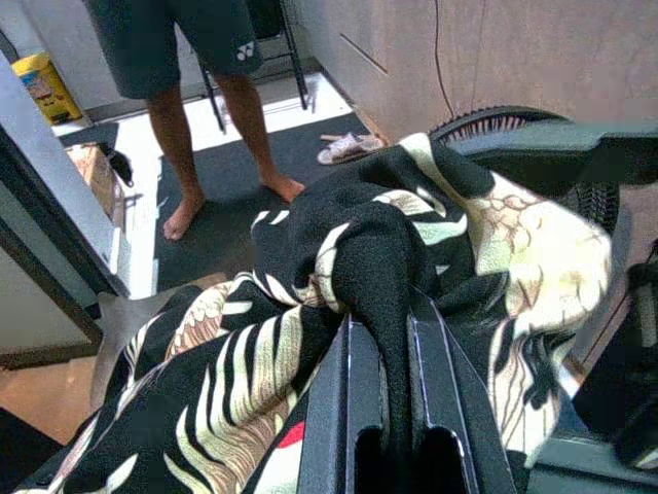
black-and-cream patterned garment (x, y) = column 307, row 309
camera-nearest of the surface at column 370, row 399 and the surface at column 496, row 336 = The surface at column 370, row 399
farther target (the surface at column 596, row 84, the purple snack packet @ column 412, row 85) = Purple snack packet not visible
